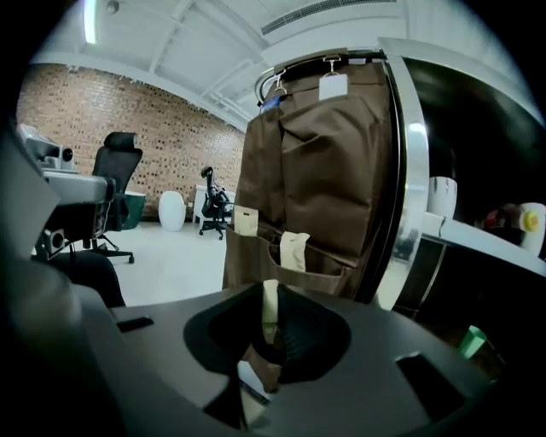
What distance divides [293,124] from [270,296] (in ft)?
0.579

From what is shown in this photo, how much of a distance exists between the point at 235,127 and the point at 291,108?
3405 millimetres

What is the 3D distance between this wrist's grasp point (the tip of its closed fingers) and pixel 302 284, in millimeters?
57

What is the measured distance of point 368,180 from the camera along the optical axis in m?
0.104

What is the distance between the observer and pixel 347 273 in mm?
136

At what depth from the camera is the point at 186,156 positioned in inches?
84.18

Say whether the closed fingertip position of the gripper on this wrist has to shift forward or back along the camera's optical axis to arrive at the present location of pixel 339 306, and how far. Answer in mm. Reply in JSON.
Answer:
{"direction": "back", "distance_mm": 52}

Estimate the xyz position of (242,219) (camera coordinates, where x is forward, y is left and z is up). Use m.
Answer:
(0.228, 0.053, -0.004)

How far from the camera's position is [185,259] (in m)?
1.200

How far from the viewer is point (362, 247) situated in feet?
0.417

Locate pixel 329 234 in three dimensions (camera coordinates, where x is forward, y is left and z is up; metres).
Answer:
(0.149, -0.070, -0.020)

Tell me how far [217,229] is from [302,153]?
2307mm

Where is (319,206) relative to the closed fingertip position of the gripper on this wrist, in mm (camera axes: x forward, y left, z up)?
(40, -63, 66)

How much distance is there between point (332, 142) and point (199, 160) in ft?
9.779

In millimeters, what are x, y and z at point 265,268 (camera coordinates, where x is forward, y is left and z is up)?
(207, 11, -85)

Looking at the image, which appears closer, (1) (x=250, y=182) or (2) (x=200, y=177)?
(1) (x=250, y=182)

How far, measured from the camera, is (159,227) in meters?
1.796

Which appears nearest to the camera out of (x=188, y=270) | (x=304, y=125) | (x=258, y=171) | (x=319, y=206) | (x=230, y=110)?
(x=304, y=125)

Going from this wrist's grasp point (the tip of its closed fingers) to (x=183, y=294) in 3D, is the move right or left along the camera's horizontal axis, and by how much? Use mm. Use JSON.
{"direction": "left", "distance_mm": 650}

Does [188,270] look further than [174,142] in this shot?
No

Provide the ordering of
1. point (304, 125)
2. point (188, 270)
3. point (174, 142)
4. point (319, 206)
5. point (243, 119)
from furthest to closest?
point (243, 119) > point (174, 142) > point (188, 270) > point (319, 206) > point (304, 125)

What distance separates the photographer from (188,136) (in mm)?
2042

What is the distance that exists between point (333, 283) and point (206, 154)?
10.199 feet

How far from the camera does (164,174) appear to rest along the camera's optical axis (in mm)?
1914

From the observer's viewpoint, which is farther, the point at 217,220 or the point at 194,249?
the point at 217,220

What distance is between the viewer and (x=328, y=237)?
0.151 meters

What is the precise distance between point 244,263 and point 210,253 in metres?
1.502
